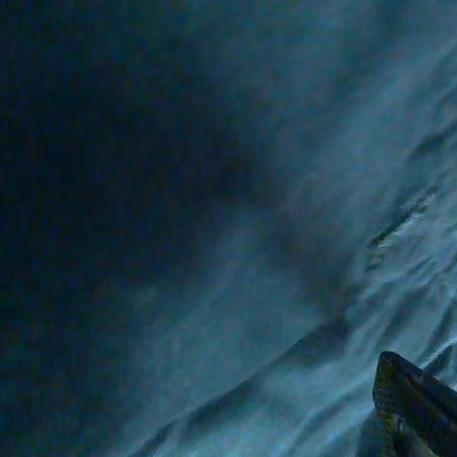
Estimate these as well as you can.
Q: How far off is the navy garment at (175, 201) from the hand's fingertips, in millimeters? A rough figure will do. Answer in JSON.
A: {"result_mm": 41}
